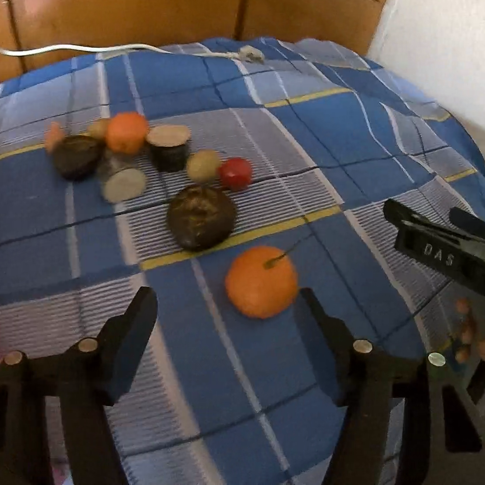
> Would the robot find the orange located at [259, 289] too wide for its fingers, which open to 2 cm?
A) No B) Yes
B) Yes
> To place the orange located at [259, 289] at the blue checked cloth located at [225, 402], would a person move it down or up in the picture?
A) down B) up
A) down
